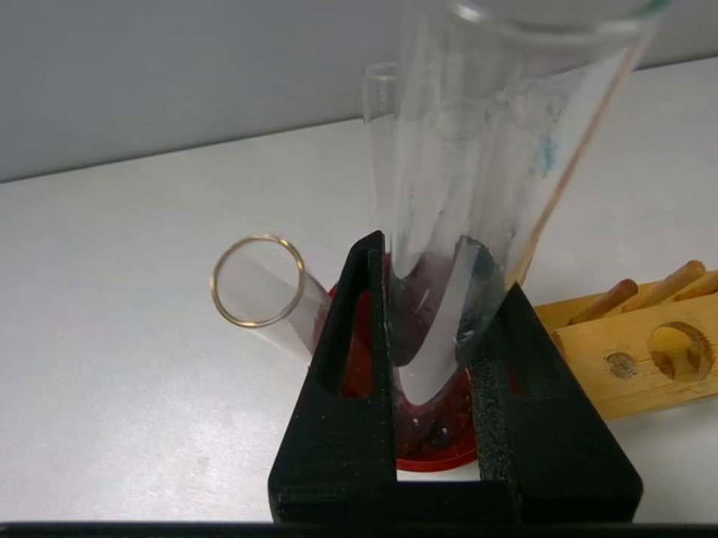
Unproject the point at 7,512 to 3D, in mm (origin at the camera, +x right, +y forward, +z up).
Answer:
(-176, 249, -122)

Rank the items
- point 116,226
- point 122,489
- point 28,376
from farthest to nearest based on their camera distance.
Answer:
point 116,226 → point 28,376 → point 122,489

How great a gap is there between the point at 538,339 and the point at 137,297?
0.261 metres

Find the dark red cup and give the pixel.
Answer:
(440, 448)

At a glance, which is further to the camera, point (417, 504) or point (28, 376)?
point (28, 376)

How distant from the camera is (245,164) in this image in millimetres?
324

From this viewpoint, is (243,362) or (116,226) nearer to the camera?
(243,362)

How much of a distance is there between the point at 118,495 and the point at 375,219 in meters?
0.202

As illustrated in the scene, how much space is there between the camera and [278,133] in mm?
335

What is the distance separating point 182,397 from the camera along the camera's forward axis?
0.871ft

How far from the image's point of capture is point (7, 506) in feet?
0.822

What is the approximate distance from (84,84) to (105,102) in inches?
0.61

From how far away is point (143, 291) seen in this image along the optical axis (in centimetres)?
29.3

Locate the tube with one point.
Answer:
(496, 150)

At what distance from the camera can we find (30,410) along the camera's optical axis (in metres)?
0.269

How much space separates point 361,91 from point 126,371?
0.711ft

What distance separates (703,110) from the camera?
31.3 centimetres

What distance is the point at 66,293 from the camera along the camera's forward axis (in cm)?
29.6

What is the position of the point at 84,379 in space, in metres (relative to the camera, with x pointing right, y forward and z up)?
(-0.152, 0.274, -0.062)
